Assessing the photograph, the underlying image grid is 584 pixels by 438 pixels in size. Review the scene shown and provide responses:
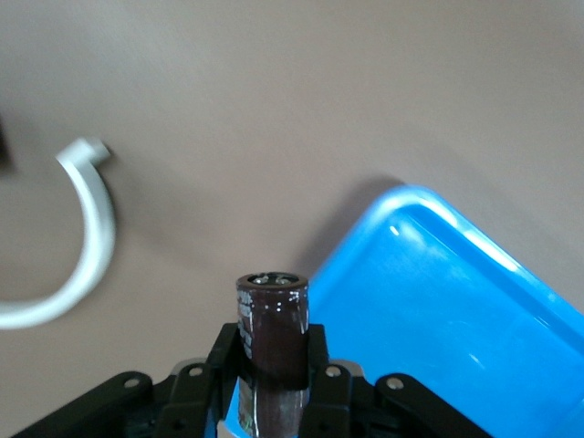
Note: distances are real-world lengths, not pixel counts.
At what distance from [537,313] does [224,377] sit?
0.308 meters

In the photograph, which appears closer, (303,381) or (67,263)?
(303,381)

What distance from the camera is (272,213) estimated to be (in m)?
0.292

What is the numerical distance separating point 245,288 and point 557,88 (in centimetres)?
30.6

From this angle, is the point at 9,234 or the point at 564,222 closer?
the point at 9,234

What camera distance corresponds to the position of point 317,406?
9.2cm

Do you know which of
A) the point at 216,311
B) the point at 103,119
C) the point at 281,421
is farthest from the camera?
the point at 216,311

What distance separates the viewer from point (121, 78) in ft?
0.872

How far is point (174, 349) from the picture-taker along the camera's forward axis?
31.1 centimetres

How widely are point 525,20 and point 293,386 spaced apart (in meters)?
0.316

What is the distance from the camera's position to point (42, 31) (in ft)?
0.843

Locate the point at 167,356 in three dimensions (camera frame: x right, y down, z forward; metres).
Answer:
(-0.113, 0.118, 0.312)

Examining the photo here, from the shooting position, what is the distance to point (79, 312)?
0.299m

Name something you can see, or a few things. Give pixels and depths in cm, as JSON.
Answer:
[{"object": "electrolytic capacitor", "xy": [272, 315], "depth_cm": 13.8}]

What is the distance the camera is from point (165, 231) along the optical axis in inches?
11.42

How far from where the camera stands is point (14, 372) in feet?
1.003

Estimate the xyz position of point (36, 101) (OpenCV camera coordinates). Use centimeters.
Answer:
(-19.6, -9.2, 26.6)

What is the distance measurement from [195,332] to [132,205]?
4.76 inches
